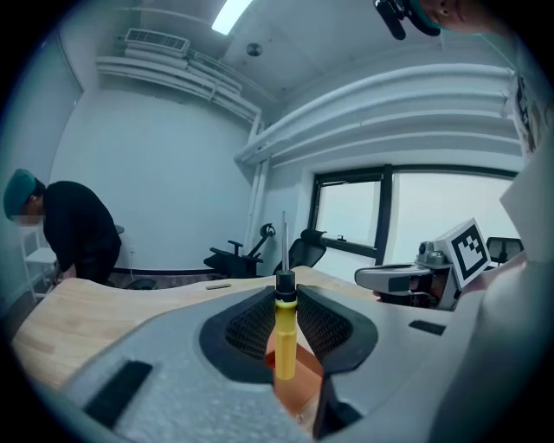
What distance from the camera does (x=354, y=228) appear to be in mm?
1341

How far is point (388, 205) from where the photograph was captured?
102.6cm

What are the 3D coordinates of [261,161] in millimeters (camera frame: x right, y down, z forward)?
(-293, -958, 1943)

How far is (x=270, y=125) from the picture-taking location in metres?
2.085

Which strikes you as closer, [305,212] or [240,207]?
[305,212]

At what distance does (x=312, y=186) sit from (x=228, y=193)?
1.291 m

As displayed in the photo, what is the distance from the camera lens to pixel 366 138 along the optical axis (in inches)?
39.92

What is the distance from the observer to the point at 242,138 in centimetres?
202.9

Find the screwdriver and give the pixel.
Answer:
(285,333)

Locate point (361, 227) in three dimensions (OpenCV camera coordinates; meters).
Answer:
(0.874, 0.056, 1.284)

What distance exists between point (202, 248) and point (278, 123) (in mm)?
1946

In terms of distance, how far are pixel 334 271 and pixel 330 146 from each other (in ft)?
4.728

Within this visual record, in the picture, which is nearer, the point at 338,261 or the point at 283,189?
the point at 338,261

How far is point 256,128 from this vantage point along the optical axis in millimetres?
1707

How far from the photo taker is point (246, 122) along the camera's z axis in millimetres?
2017

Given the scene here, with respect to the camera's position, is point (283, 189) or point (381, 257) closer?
point (381, 257)

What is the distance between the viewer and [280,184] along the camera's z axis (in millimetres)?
1864

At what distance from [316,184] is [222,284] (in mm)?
1585
